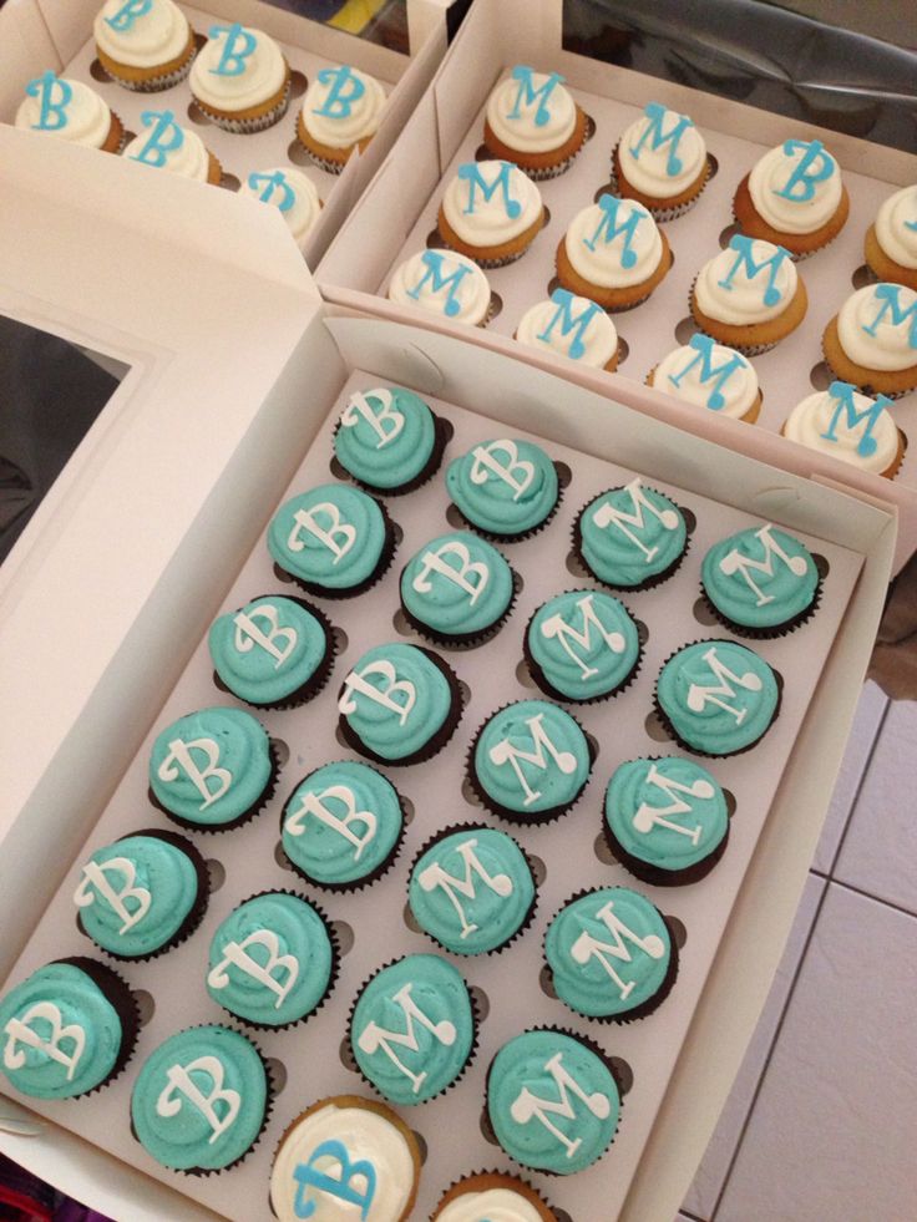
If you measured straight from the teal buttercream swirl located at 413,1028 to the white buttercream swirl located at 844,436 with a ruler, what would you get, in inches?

Around 13.3 inches, point to point.

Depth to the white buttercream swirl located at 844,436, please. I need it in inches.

Roughly 30.5 inches.

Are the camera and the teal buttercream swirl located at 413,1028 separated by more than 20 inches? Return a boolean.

True

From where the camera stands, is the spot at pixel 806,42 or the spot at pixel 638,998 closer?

the spot at pixel 638,998

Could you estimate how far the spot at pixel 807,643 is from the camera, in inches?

I'd estimate 30.8 inches.

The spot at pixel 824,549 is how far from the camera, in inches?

31.1 inches or so.

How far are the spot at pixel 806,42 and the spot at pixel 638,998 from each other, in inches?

My estimate is 19.0 inches.

